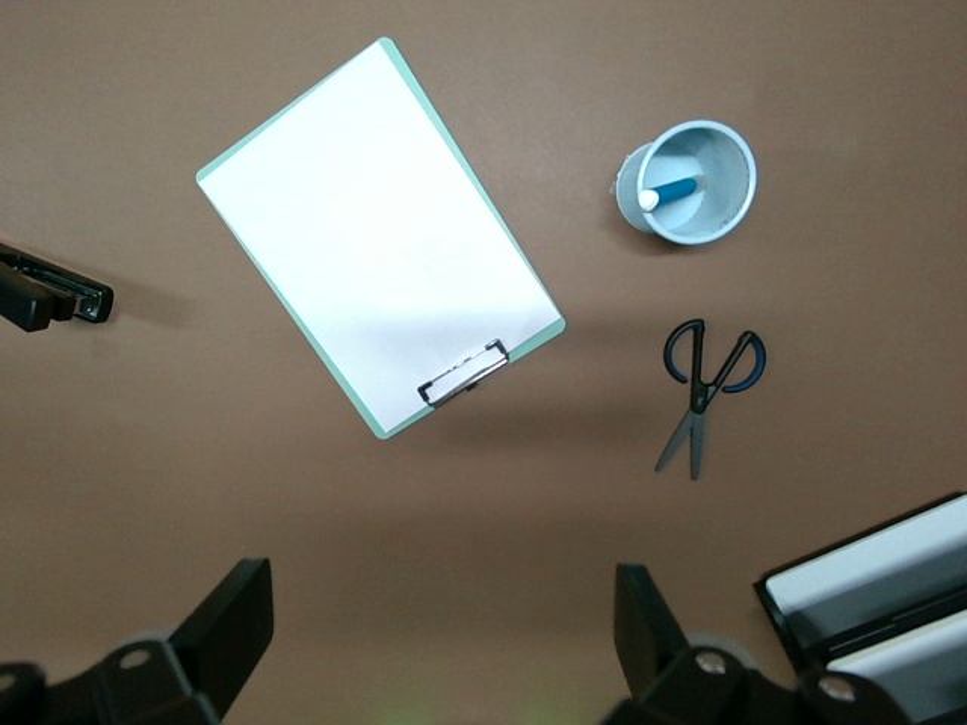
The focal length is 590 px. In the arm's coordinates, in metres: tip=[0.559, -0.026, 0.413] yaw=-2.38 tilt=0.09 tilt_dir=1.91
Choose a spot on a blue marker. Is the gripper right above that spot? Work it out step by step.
Blue marker: at (670, 192)
Going straight down, the gripper lands at: (487, 342)
Gap right in the image ≈ 0.160 m
Gap up in the image ≈ 0.136 m
Image right, in the arm's axes = (cos(yaw), sin(yaw)) = (cos(-2.38), sin(-2.38)) = (-0.724, -0.690)
Image up, in the arm's axes = (-sin(yaw), cos(yaw)) = (0.690, -0.724)
Move = gap right * image right + gap up * image up = 0.160 * (-0.724, -0.690) + 0.136 * (0.690, -0.724) = (-0.022, -0.209) m
New position = tip + move = (0.559, -0.026) + (-0.022, -0.209) = (0.537, -0.235) m
Distance to move = sqrt((-0.022)^2 + (-0.209)^2) = 0.210 m
Lined up (within 0.02 m)? 0.210 >= 0.02, so no
